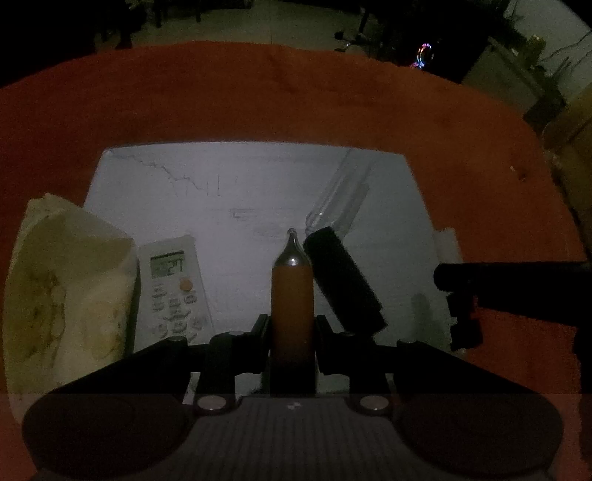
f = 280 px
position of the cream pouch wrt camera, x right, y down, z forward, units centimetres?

[-15.0, 2.5, 13.4]

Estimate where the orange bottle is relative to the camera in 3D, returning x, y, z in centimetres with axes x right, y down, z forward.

[0.0, 1.8, 13.2]

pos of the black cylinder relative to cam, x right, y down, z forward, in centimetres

[3.6, 1.7, 20.4]

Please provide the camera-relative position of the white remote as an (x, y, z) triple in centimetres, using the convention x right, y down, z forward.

[-8.4, 1.9, 18.3]

